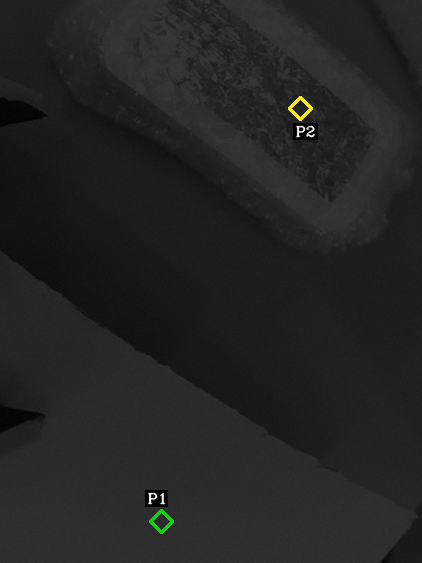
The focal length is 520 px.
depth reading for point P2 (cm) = 20.9
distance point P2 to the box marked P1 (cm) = 17.1
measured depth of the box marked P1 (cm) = 16.4
